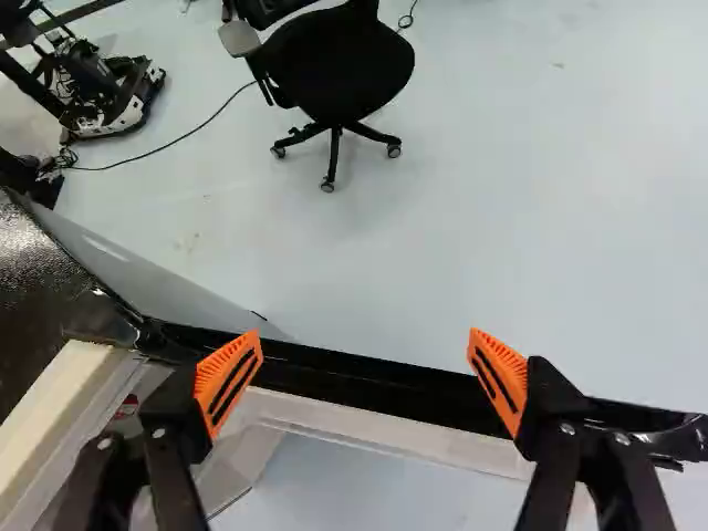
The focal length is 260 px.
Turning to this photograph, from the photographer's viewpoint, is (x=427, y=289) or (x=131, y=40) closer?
(x=427, y=289)

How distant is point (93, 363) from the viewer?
0.236 meters

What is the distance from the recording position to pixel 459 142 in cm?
134.4

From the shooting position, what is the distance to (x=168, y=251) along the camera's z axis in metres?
1.276

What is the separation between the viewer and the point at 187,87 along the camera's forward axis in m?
1.771

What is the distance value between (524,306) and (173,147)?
6.701 ft

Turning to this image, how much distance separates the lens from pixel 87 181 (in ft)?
5.008

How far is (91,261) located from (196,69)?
7.603 ft

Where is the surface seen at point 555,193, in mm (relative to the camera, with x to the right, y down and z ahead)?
(862, -378, 1179)

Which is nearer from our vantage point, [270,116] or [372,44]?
[372,44]

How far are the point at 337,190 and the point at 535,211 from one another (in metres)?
0.908

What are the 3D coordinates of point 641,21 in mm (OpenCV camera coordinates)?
(1831, -1692, 1607)

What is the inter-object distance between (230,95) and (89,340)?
6.537 ft

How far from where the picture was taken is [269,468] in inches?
34.45

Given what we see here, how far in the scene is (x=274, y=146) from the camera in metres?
1.354

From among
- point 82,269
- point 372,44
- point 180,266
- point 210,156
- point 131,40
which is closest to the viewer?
point 82,269

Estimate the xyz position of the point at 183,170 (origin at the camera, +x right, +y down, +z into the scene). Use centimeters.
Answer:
(-102.2, -59.7, 147.3)

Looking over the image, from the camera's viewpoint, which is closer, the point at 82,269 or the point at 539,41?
the point at 82,269

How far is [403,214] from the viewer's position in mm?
1215

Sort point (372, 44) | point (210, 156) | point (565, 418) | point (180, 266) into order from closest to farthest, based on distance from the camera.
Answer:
point (565, 418), point (372, 44), point (180, 266), point (210, 156)

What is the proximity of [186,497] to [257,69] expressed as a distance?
4.049 feet

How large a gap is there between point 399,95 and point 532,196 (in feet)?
3.092

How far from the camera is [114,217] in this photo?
1399 mm
